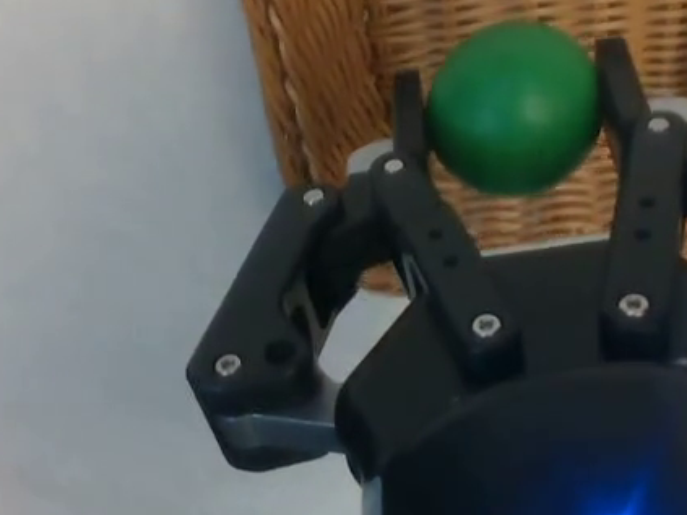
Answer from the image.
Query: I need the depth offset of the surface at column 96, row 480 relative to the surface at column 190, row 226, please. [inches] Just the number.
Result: 4.8
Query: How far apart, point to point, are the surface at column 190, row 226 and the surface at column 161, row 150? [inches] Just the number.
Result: 1.6
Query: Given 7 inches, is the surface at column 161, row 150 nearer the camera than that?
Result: nope
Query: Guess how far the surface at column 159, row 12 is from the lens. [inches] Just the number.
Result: 14.9
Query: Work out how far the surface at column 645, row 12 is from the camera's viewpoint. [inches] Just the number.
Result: 13.8
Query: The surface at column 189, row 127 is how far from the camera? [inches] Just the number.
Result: 16.2
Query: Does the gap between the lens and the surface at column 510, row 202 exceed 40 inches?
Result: nope
